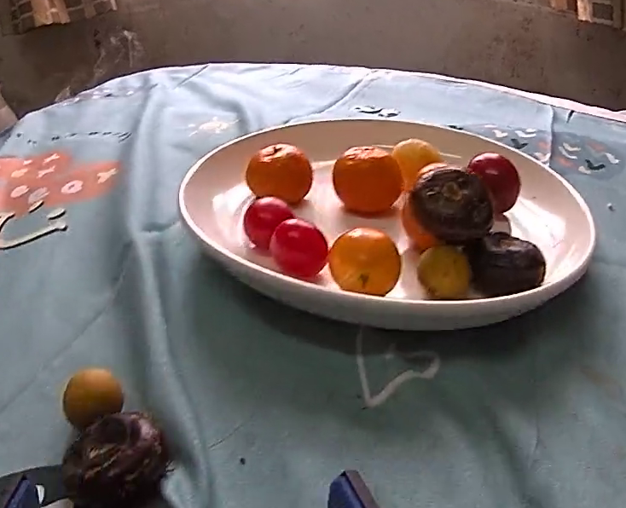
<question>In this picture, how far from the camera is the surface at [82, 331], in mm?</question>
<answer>249</answer>
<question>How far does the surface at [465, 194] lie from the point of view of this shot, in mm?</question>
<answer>256</answer>
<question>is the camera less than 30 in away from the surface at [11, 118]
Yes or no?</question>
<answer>no</answer>
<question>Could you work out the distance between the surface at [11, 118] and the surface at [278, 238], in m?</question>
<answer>0.994</answer>
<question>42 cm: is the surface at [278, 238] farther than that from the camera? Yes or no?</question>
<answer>no</answer>
